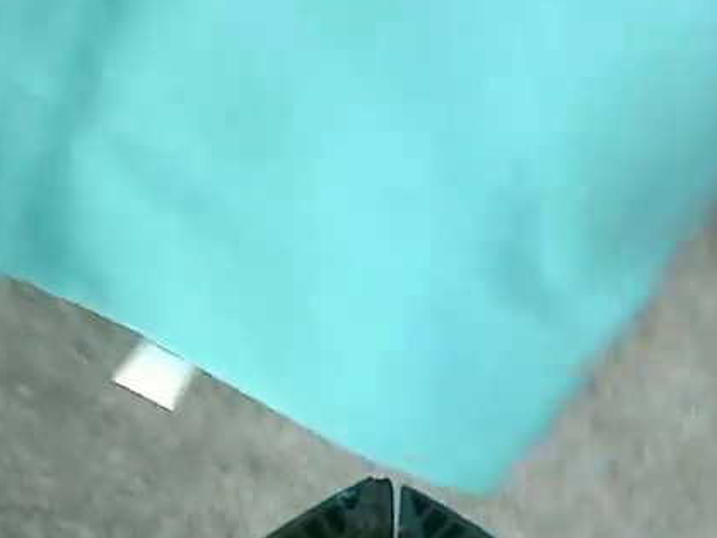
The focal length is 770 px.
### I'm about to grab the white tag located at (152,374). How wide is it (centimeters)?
About 1.8 cm across.

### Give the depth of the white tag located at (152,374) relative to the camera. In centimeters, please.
About 21.4 cm.

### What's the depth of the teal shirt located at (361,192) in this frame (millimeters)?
I'd estimate 193 mm.

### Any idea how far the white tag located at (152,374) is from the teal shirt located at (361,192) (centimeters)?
Around 7.8 cm.

